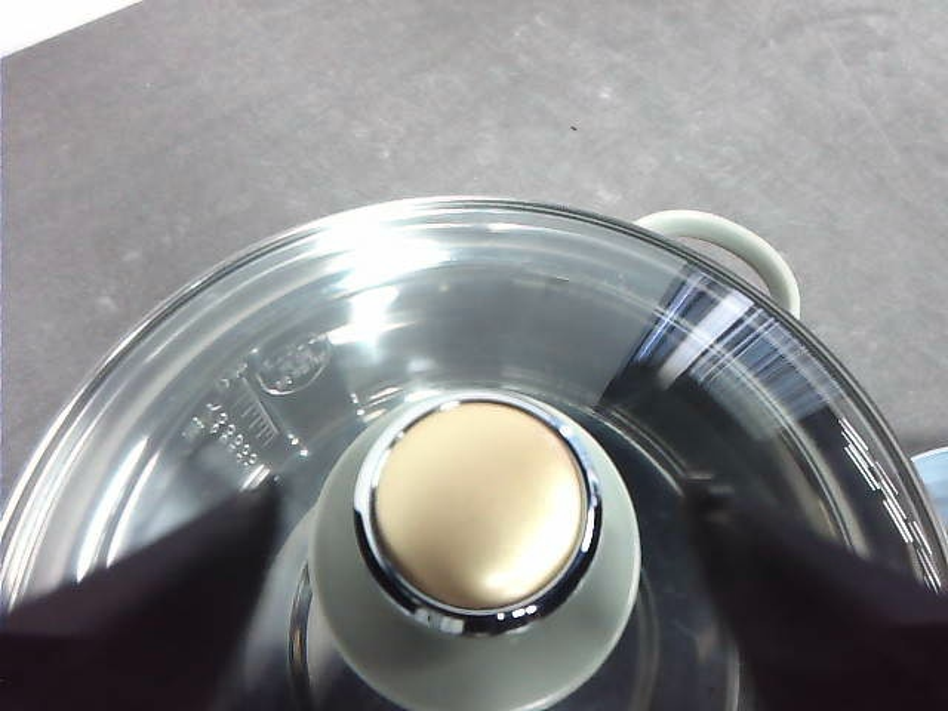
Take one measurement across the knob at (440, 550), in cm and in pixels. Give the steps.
True size ~ 7.1 cm
Endpoints: (310, 550), (637, 550)
Size in pixels = 637 - 310 = 327 px
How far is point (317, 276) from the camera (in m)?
0.215
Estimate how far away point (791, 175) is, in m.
0.425
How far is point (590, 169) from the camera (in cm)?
42.4
